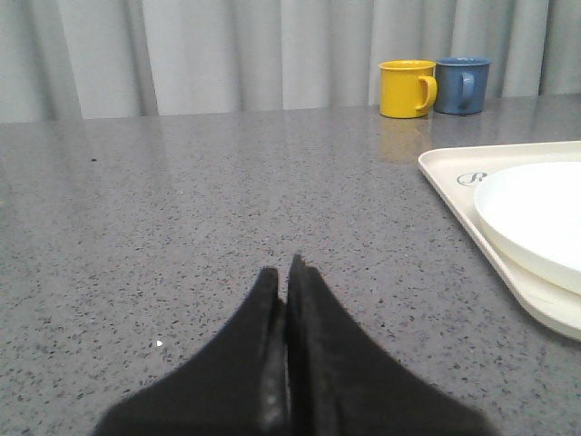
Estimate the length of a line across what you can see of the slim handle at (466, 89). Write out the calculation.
Real size ~ 4.6 cm
Opposite edges: (465, 108), (468, 72)
Size in the image = sqrt((468 - 465)**2 + (108 - 72)**2) = 36 px
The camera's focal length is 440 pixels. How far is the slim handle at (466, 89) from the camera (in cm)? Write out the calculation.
Distance from the camera = focal length * real size / size in the image = 440 * 4.6 / 36 = 56.2 cm
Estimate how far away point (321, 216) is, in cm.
34.6
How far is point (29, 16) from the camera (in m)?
0.650
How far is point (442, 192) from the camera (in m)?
0.345
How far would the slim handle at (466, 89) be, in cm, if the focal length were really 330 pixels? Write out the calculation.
Distance from the camera = focal length * real size / size in the image = 330 * 4.6 / 36 = 42.2 cm
